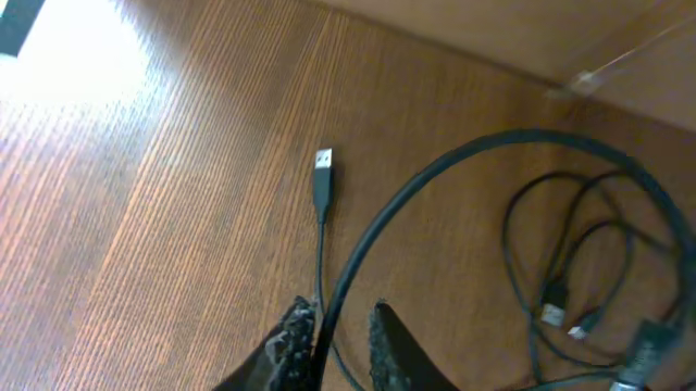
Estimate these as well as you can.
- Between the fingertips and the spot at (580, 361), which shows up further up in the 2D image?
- In the 2D image, the fingertips appear further up.
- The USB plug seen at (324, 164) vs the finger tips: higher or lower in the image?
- The USB plug seen at (324, 164) is higher in the image.
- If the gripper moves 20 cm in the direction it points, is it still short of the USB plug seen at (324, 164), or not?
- Nope
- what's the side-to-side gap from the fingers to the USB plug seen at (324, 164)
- 0.6 in left, more or less.
